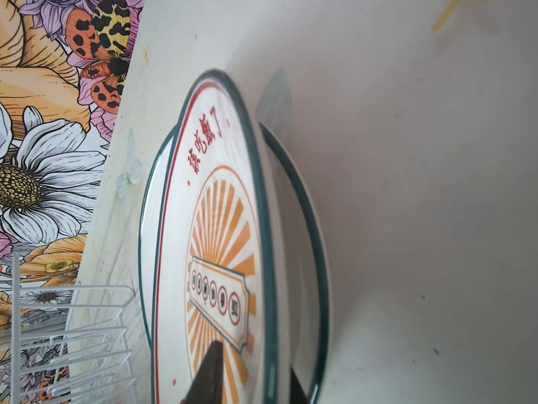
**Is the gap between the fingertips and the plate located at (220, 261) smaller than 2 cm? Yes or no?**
no

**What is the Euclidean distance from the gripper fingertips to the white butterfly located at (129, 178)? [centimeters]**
30 cm

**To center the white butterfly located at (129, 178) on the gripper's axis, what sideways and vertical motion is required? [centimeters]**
15 cm to the left, then 3 cm down

